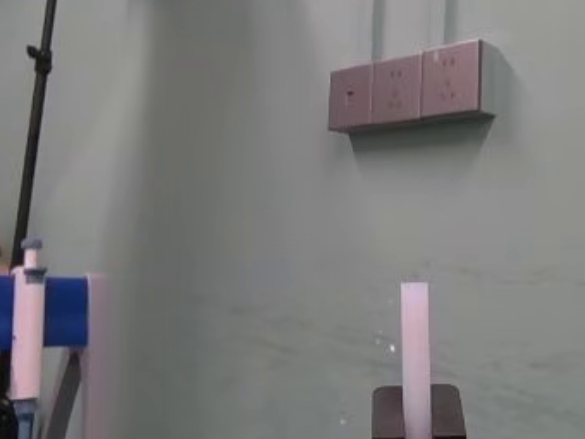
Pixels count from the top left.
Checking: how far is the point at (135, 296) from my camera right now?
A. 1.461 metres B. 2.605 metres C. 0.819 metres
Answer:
A. 1.461 metres
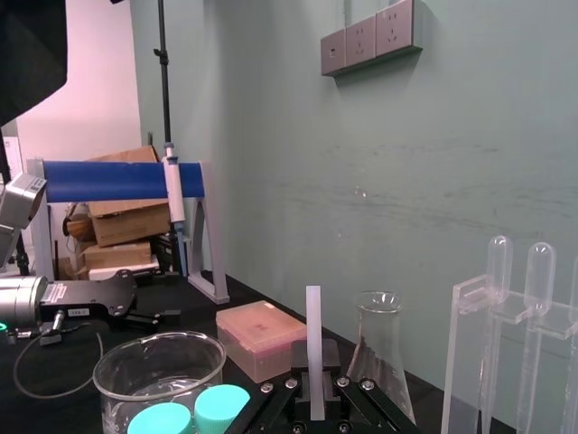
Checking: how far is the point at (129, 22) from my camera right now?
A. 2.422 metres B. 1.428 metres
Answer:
A. 2.422 metres
